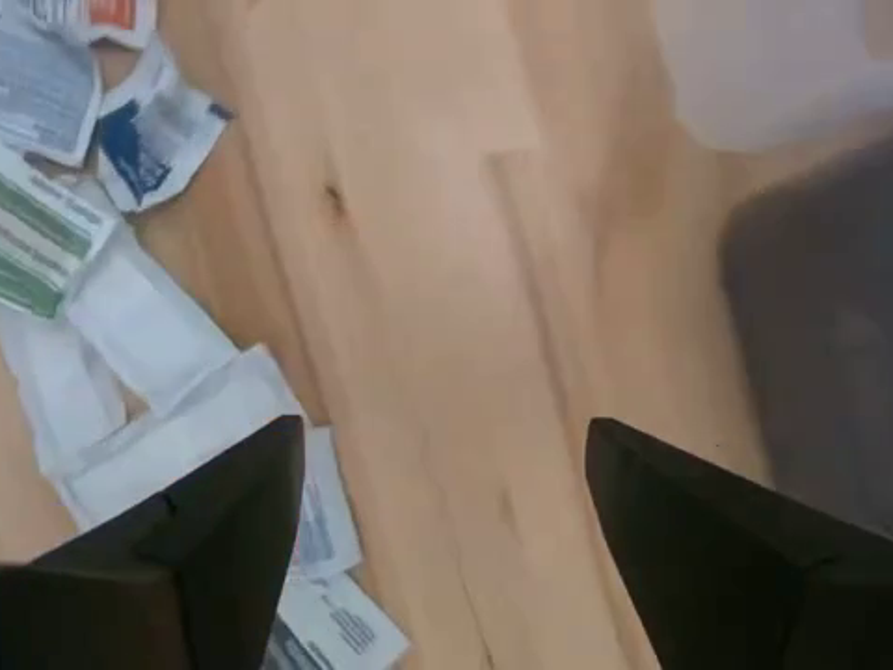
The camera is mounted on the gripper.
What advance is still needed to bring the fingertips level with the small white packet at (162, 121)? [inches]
The small white packet at (162, 121): 4.5 in.

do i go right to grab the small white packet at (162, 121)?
no

